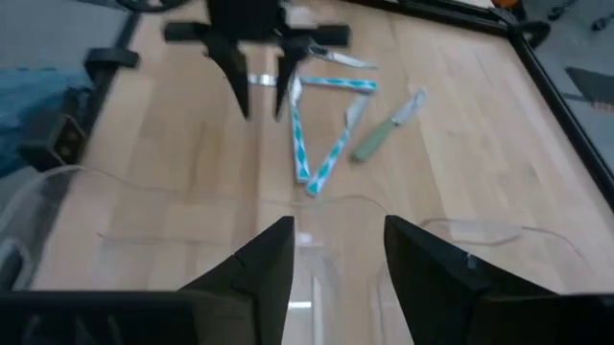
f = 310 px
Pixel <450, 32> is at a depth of 64.2cm.
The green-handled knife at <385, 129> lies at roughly 44.1cm from the camera.
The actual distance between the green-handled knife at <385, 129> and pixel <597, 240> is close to 33.3cm.
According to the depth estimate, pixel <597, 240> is 42.9cm from the camera.
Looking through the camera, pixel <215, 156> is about 35.7cm away.
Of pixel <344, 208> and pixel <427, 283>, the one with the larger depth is pixel <344, 208>.
